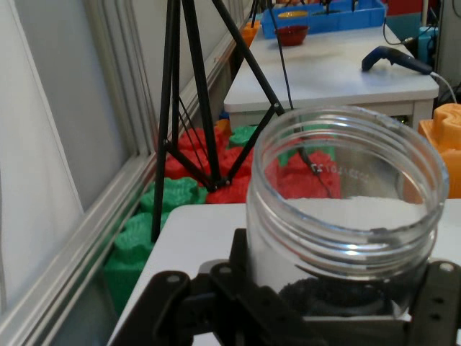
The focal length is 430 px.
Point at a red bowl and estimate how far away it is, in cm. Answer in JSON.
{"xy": [292, 35], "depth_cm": 195.0}
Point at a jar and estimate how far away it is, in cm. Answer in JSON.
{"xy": [356, 245], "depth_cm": 12.6}
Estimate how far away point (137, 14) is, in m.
1.164
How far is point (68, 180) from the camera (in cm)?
86.4
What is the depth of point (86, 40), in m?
0.951
